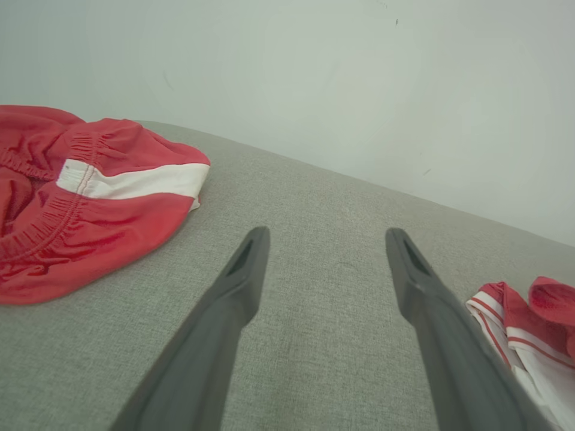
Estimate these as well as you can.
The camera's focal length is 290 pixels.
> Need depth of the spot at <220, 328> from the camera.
About 7.0 centimetres.
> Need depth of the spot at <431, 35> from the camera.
About 50.6 centimetres.
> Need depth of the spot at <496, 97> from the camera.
About 53.5 centimetres.
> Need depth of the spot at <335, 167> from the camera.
About 64.8 centimetres.
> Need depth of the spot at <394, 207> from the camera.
About 39.1 centimetres.
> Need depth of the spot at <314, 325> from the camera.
About 20.8 centimetres.
